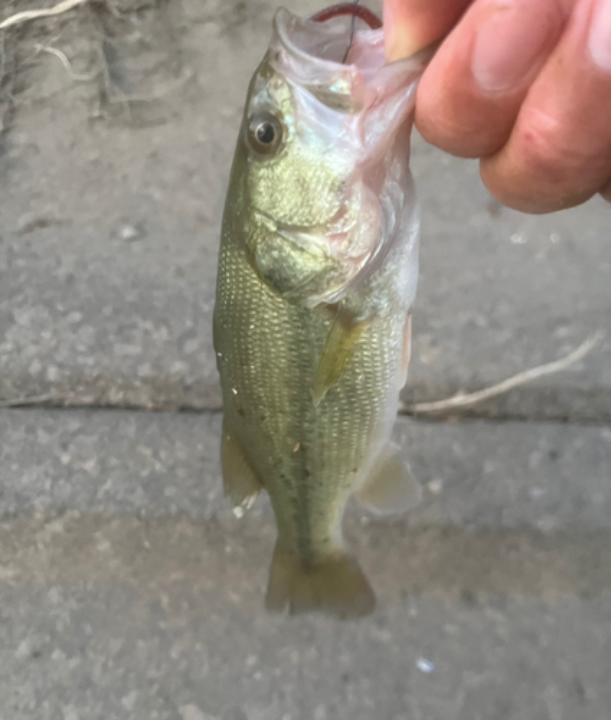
what is distance between the silver fish body at x=319, y=300 and the thin straw on ground at x=510, y=380
In cm, please. Roughly is fine. 14
What's your best estimate of how long the silver fish body is, in cm? Roughly is fine. 14
width of the silver fish body, in cm? Roughly is fine. 5
